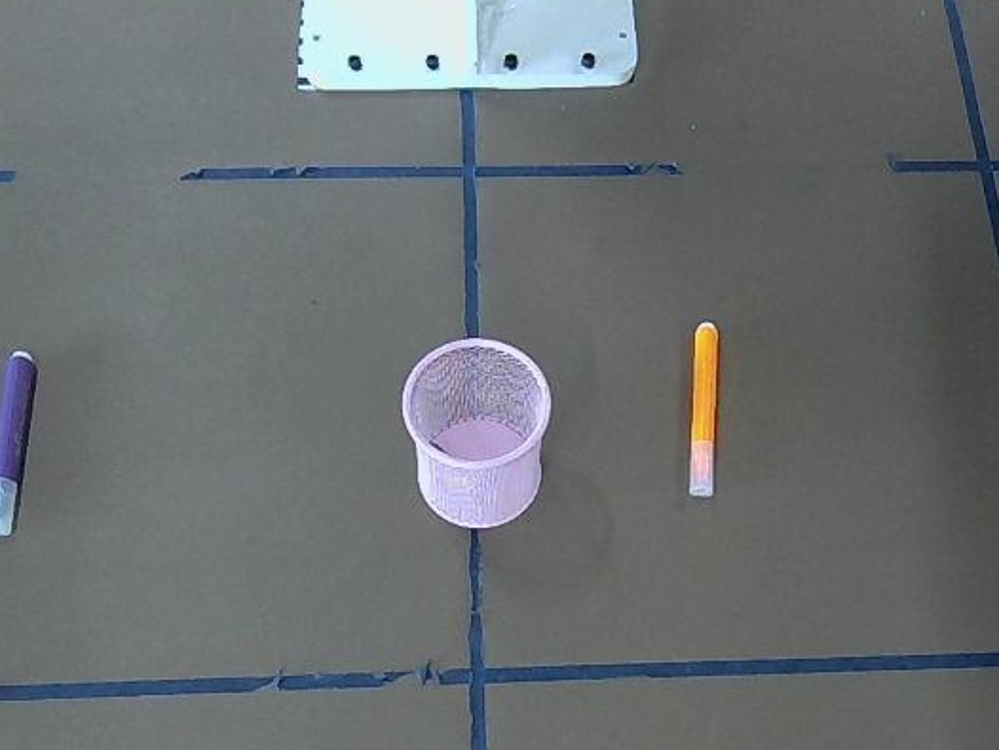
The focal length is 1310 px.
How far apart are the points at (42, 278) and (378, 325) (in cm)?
24.3
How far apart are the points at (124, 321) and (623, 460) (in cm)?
36.7
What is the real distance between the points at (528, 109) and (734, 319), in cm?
23.9
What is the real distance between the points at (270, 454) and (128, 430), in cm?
10.0
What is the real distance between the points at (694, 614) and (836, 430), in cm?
17.6
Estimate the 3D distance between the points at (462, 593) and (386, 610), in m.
0.05
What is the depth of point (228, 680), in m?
0.82
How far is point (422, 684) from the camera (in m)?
0.83
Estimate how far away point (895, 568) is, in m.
0.88
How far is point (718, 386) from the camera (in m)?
0.93
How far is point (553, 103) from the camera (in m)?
1.02
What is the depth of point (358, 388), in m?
0.92
